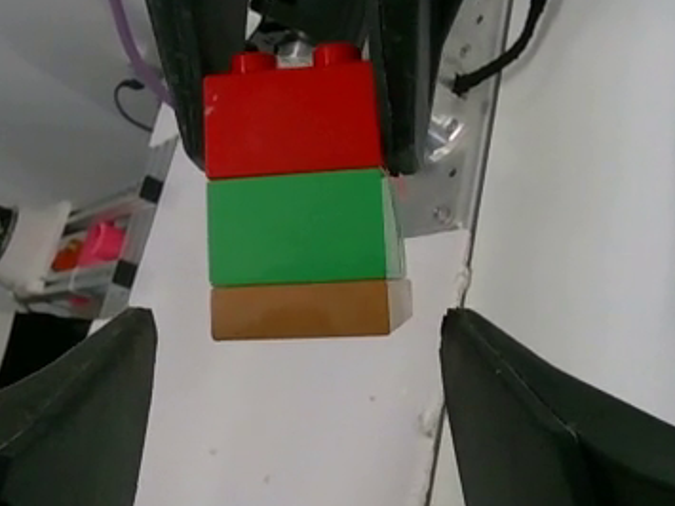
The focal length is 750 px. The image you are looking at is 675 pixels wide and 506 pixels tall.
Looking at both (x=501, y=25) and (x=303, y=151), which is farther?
(x=501, y=25)

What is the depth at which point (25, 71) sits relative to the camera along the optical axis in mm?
1384

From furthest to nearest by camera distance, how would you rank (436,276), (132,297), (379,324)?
1. (132,297)
2. (436,276)
3. (379,324)

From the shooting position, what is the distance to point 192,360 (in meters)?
0.685

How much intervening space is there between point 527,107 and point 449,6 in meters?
0.340

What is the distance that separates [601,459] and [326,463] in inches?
17.19

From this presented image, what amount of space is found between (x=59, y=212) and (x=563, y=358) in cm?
89.7

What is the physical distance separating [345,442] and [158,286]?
381 mm

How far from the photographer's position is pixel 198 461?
0.616 metres

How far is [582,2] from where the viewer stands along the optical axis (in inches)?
18.39

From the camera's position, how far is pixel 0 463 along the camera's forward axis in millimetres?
76

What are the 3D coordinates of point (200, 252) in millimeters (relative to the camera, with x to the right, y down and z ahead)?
(-138, -1, 752)

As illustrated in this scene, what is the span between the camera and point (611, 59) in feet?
1.419

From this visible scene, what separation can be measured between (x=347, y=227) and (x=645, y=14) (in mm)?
367

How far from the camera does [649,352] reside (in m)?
0.355

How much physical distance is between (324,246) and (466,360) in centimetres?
3.1

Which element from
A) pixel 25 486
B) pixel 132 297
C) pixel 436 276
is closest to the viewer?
pixel 25 486

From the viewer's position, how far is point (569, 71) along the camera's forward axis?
455mm

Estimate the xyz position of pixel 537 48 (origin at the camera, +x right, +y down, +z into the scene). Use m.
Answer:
(0.129, -0.133, 0.484)

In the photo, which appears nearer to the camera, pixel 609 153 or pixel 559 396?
pixel 559 396

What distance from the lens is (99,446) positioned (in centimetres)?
10.7

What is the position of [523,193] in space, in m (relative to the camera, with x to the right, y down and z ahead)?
(0.111, -0.036, 0.451)

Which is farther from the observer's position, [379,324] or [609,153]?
[609,153]
